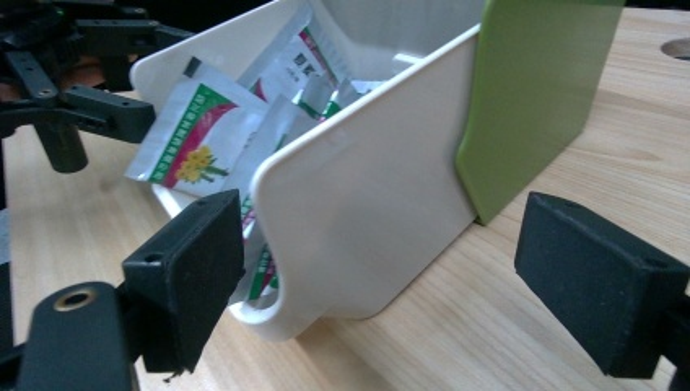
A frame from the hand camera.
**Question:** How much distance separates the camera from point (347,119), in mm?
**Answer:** 103 millimeters

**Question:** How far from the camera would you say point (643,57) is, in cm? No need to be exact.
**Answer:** 30 centimeters

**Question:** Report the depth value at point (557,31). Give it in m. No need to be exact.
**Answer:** 0.15 meters

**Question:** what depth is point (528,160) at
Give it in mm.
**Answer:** 198 millimeters

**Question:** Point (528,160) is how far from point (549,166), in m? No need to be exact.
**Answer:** 0.04 meters

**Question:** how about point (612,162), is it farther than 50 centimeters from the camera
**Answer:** no

